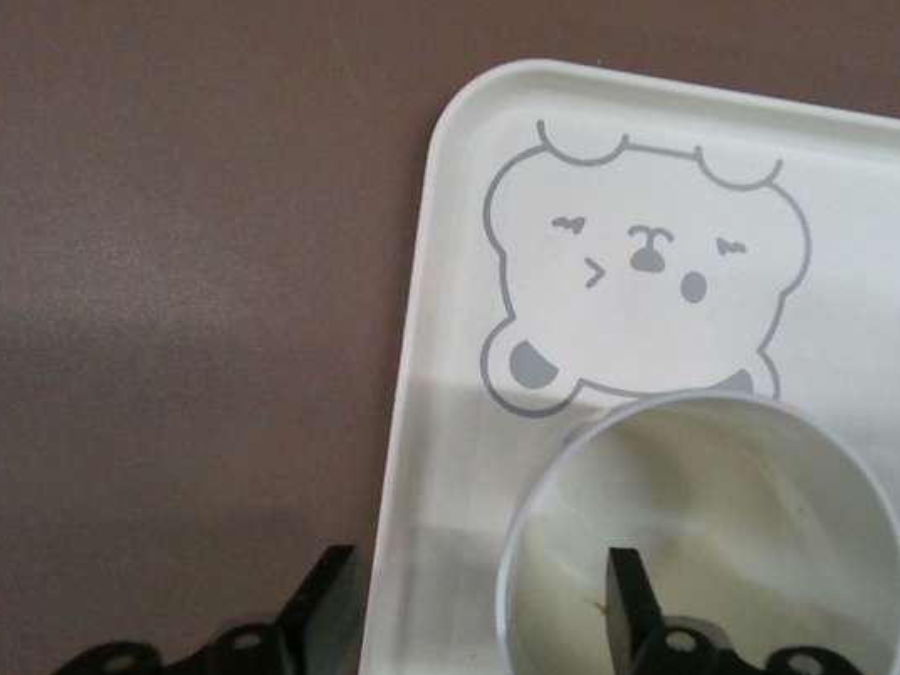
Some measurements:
Q1. gripper has to go right for the tray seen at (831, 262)? True or false?
A1. True

Q2. gripper has to go right for the cup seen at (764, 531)? True or false?
A2. True

Q3. Along the gripper's pointing direction, how far is the fingertip plane from the tray? I need it in centimetres.
A3. Approx. 5.0 cm.

Q4. Robot self-check: advance 2 cm in gripper direction; still short of the cup? True or false?
A4. False

Q5. Measure how far the cup sits above or below the gripper's centerline in the wrist view. I need it in centimetres.
A5. That's 1.5 cm up, gripper frame.

Q6. From the hand camera, give the tray's vertical offset from the gripper centerline. I need it in centimetres.
A6. Moving 8.8 cm up aligns it.

